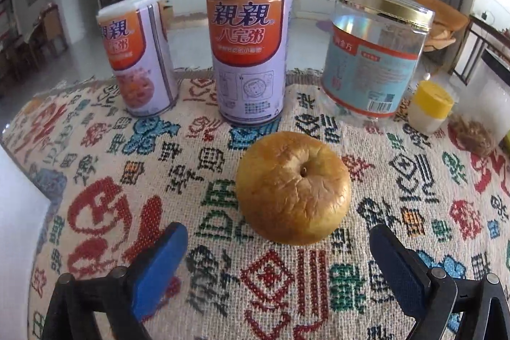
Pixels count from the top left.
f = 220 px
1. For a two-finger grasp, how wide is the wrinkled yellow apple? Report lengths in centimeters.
6.0 cm
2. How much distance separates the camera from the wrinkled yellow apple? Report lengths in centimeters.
10.0 cm
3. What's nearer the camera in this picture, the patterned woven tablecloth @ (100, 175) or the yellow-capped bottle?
the patterned woven tablecloth
